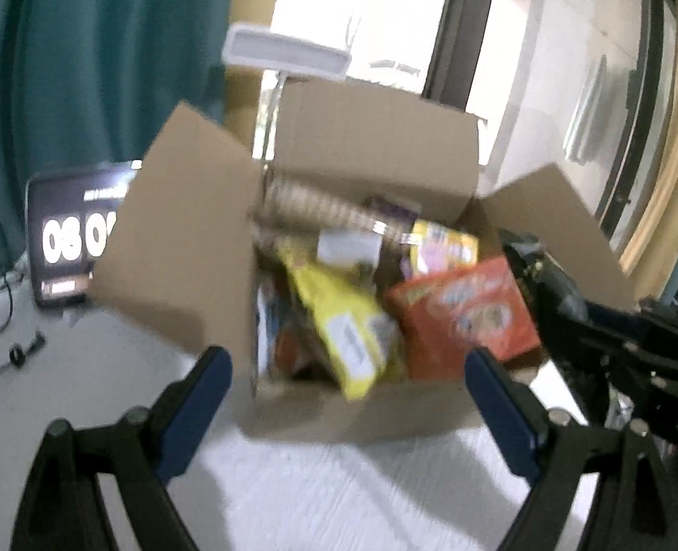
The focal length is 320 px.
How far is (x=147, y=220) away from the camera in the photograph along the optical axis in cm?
16.3

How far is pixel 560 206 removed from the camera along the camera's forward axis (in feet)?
0.94

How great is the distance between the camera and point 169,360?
1.029 ft

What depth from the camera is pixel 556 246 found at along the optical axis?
28.0cm

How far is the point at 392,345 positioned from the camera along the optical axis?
0.765 feet

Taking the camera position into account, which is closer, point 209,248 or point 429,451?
point 209,248

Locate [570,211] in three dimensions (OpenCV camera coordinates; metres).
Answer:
(0.254, -0.068, 0.276)

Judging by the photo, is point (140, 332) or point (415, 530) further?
point (140, 332)

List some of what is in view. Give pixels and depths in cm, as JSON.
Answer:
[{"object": "white textured worktop", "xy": [348, 501], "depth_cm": 22.9}, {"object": "orange-red snack bag", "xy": [467, 315], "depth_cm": 27.9}, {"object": "smaller yellow packet", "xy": [444, 248], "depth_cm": 35.0}, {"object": "yellow bag", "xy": [348, 335], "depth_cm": 20.9}]

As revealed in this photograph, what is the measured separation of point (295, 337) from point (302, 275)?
62 millimetres

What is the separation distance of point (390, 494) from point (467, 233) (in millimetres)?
327

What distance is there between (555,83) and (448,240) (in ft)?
3.07

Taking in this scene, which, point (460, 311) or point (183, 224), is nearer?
point (183, 224)

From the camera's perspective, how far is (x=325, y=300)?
0.23 m

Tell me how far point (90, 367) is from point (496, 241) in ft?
1.63

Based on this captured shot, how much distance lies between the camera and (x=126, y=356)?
0.973 feet

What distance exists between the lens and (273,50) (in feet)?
0.86

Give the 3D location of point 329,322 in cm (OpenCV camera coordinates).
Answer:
(-0.6, 3.1, 21.2)
